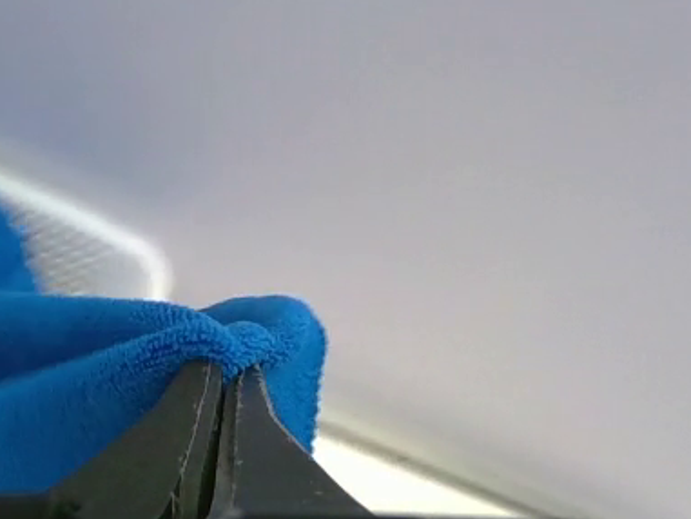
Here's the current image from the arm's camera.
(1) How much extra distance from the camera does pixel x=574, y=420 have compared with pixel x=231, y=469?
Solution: About 59.5 centimetres.
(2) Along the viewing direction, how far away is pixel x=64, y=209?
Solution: About 50.2 centimetres.
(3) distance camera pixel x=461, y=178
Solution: About 46.4 centimetres.
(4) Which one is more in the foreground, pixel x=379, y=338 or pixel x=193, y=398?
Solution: Pixel x=193, y=398.
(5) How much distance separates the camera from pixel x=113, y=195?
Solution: About 50.4 centimetres.
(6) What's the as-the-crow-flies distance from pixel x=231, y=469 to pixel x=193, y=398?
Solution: About 2.9 centimetres.
